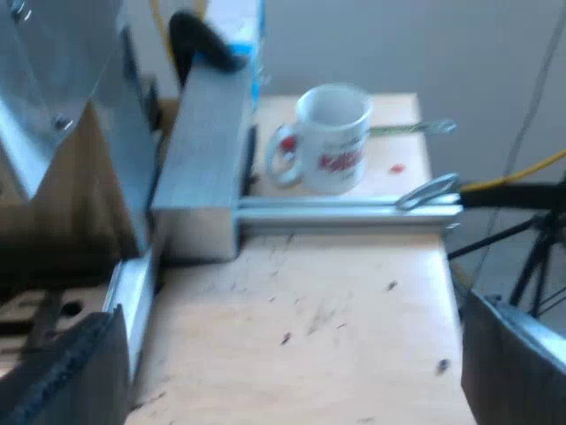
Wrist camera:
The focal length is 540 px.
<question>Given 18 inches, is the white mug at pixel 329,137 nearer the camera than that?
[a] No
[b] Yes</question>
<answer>a</answer>
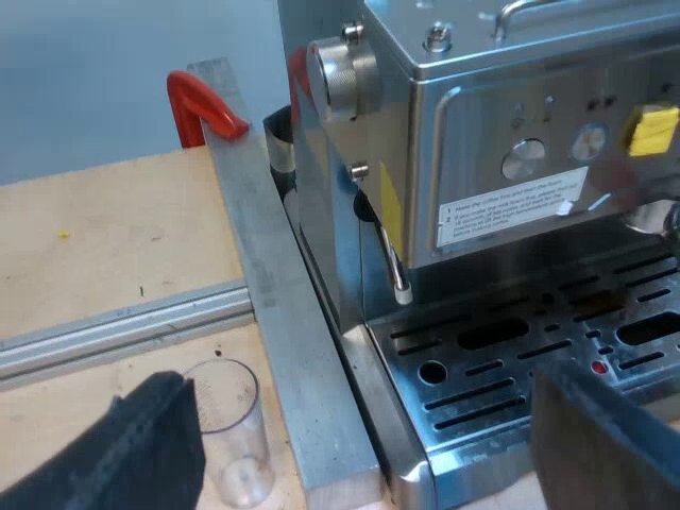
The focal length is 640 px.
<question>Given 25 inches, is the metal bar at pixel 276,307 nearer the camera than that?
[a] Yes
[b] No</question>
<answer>a</answer>
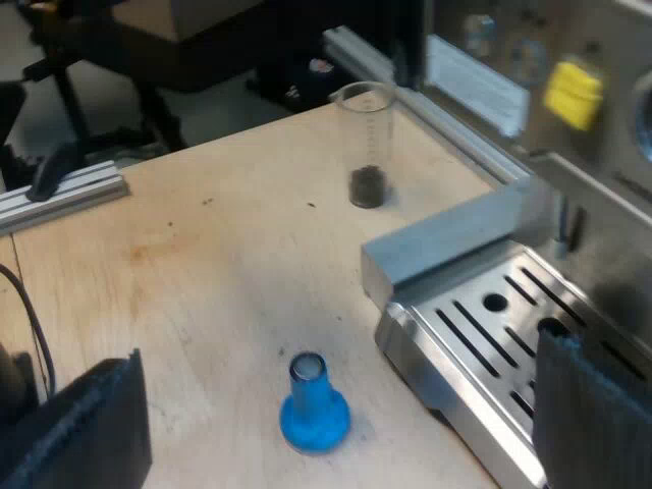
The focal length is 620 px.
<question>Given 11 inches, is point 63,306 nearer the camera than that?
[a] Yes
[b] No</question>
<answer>b</answer>
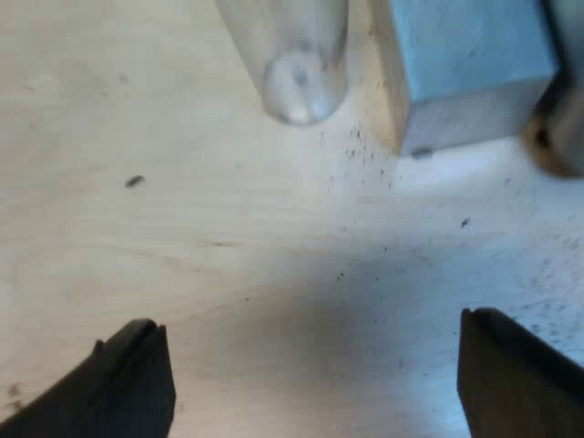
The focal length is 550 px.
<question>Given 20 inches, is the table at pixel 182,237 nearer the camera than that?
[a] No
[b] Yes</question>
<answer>b</answer>
